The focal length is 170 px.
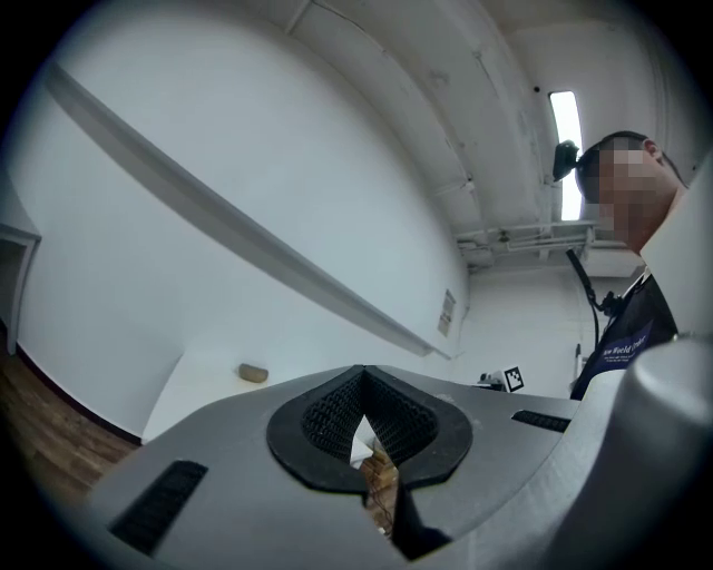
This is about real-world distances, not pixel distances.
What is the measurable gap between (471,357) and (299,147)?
3.23 m

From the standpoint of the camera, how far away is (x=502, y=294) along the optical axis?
235.1 centimetres

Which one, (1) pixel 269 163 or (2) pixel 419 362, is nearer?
(1) pixel 269 163

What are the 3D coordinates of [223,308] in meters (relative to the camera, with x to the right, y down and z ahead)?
(-0.765, 0.139, 0.784)

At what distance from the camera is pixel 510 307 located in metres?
2.17

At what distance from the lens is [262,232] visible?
2.750 ft

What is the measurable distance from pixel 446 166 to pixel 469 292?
219.7 centimetres

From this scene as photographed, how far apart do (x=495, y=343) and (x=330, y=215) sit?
2.83m

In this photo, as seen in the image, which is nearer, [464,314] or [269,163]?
[269,163]

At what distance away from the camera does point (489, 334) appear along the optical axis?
2.22 m

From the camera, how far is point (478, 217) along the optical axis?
6.389ft

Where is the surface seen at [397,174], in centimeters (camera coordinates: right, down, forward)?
(36.9, -110.7, 149.6)

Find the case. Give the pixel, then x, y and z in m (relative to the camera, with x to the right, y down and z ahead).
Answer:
[253, 373], at (-0.597, 0.500, 0.783)

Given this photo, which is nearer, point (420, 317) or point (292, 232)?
point (292, 232)

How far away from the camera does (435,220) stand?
1993 millimetres

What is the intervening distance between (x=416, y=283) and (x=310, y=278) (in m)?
1.05

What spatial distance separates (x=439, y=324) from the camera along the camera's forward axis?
2024 millimetres

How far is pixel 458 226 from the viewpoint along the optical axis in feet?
7.41
